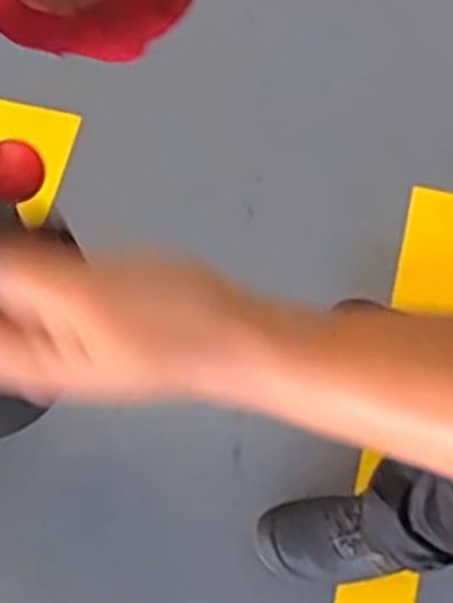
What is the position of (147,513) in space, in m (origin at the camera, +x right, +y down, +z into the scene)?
(-0.116, 0.305, 1.280)

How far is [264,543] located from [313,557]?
0.231 ft

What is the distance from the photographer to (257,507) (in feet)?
4.17

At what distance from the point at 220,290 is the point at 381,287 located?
1131mm

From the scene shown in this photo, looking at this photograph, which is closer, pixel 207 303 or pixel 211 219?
pixel 207 303

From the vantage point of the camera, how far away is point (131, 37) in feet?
1.59

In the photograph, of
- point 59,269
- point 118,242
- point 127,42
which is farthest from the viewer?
point 118,242

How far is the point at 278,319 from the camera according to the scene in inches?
13.46

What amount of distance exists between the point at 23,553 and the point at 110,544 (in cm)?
12.4

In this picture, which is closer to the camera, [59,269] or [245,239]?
[59,269]

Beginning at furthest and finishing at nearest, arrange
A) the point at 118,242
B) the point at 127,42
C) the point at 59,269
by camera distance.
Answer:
1. the point at 118,242
2. the point at 127,42
3. the point at 59,269

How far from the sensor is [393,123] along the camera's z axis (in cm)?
146.9

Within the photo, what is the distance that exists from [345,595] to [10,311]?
1.01 metres

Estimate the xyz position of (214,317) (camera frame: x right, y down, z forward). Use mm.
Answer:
(-5, 6, 335)

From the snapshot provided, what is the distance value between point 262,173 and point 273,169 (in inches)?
0.81

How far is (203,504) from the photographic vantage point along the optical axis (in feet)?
4.20

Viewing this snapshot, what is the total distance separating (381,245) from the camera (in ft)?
4.79

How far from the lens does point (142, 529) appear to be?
127.3 cm

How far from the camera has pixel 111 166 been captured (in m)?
1.46

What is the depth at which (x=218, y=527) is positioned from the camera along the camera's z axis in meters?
1.27

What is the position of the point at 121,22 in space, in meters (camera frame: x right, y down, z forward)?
(-0.059, -0.156, 0.476)

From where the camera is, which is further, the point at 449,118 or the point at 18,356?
the point at 449,118

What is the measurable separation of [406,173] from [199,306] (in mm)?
1195
